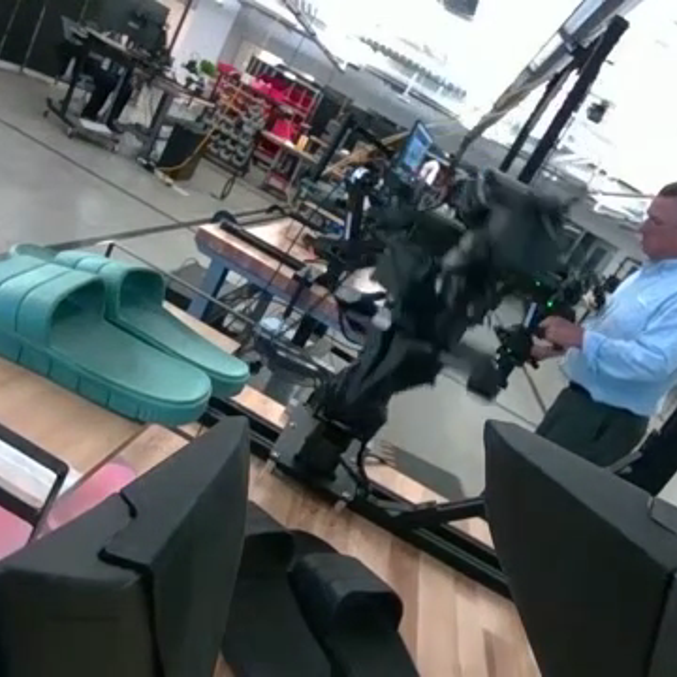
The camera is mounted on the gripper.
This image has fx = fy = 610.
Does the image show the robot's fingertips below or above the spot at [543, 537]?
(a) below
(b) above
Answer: b
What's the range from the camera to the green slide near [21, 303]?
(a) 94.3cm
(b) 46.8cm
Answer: b
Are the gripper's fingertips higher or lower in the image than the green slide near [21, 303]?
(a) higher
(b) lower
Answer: b
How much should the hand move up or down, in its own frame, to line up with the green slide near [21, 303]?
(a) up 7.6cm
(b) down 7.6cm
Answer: b
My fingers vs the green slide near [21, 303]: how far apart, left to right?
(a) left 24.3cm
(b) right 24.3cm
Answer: a
